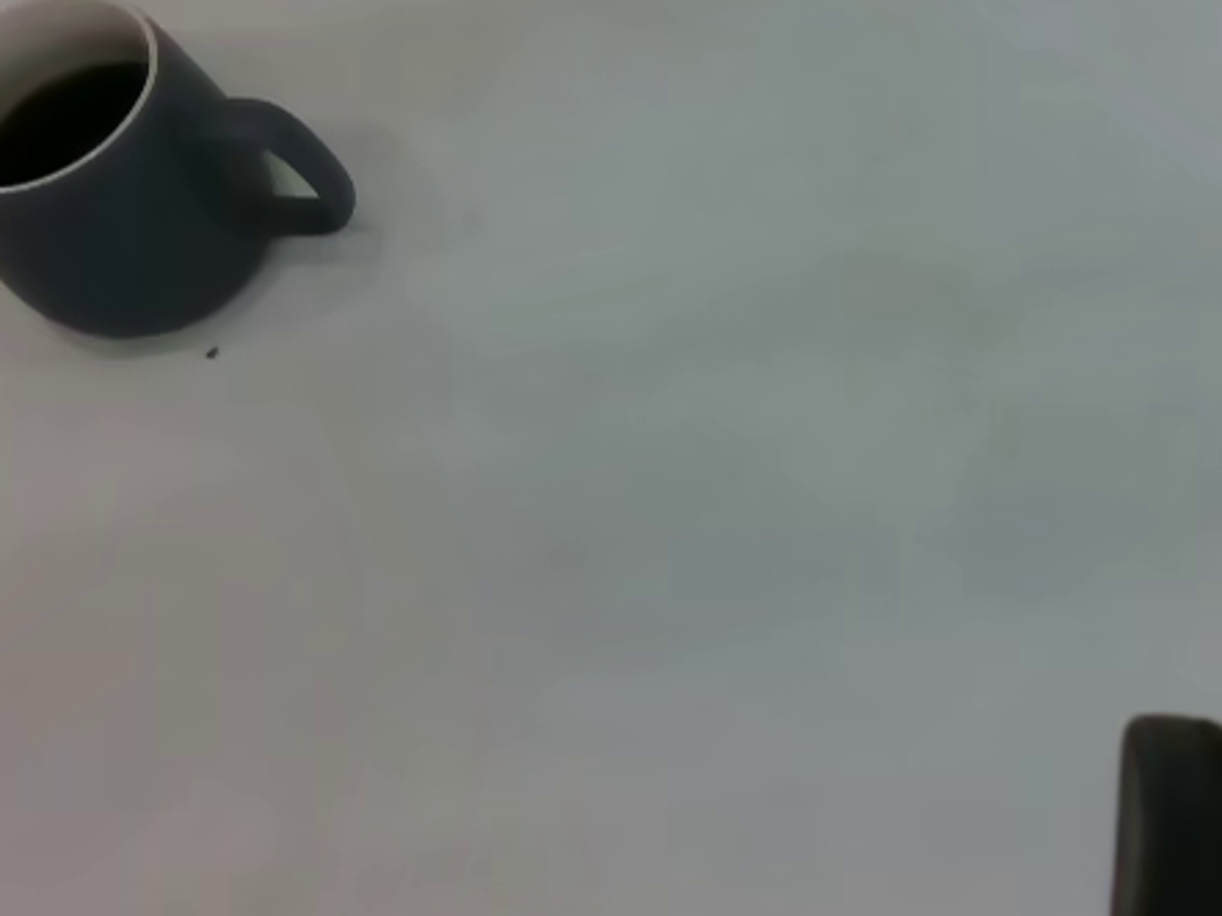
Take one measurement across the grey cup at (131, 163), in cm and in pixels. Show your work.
Physical size ≈ 9.4 cm
Edges: (34, 306), (197, 67)
Apparent size = √((197 - 34)² + (306 - 67)²) = 289 px
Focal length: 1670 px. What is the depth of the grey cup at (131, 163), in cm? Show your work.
Distance from the camera = focal length × physical size / apparent size = 1670 × 9.4 / 289 = 54.3 cm
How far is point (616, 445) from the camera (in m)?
0.537
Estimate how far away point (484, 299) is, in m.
0.569
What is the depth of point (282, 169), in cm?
58.4
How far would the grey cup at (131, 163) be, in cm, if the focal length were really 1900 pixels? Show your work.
Distance from the camera = focal length × physical size / apparent size = 1900 × 9.4 / 289 = 61.8 cm
